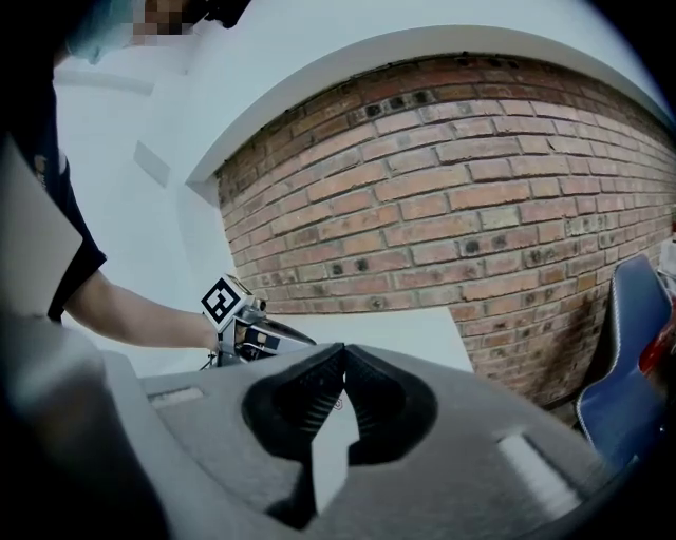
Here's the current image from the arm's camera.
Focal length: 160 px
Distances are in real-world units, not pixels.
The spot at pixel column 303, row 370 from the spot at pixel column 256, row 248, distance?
24.6in

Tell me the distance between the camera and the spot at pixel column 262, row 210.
21.1in

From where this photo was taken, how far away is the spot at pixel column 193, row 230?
21.1in

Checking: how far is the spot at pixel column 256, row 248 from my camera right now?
23.3in

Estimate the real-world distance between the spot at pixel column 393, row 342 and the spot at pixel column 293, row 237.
16.7in

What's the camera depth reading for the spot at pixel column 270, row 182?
19.6in

